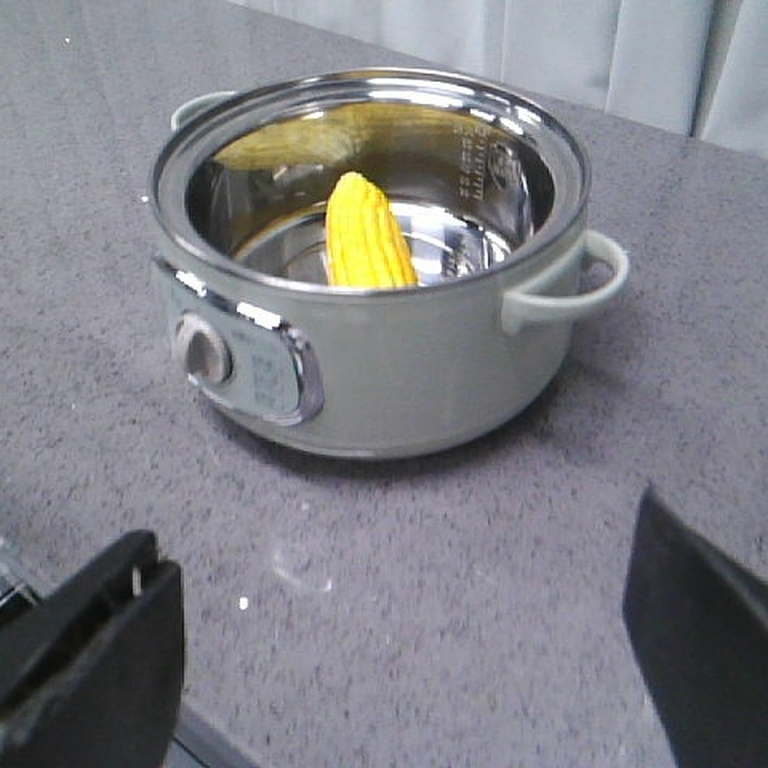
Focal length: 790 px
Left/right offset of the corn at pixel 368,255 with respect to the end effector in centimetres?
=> left 1.4
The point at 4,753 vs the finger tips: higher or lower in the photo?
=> lower
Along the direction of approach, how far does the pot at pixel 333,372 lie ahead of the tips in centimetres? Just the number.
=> 25.3
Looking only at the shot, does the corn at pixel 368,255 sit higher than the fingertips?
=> yes
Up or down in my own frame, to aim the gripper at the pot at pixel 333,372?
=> down
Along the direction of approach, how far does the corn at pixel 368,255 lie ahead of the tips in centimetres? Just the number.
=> 33.6
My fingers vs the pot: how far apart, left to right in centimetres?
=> left 2.9
